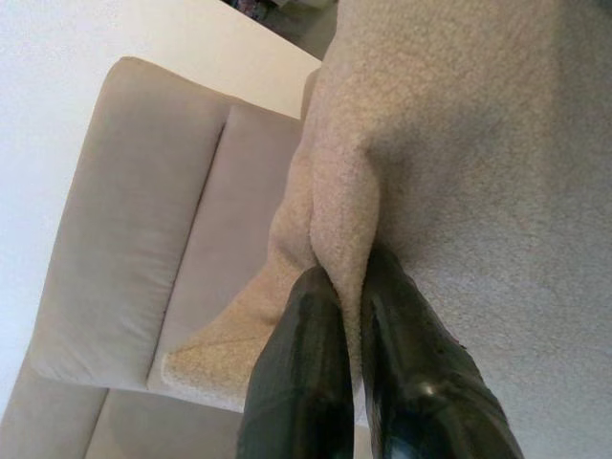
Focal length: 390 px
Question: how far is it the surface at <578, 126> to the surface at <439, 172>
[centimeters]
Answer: 3.2 cm.

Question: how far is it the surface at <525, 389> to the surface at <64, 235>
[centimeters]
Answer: 76.9 cm.

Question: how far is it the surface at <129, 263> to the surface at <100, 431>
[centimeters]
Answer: 67.1 cm.

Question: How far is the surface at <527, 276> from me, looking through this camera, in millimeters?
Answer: 95 mm.

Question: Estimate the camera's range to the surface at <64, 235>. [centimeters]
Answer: 69.6 cm.

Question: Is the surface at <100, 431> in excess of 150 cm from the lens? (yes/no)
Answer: No.

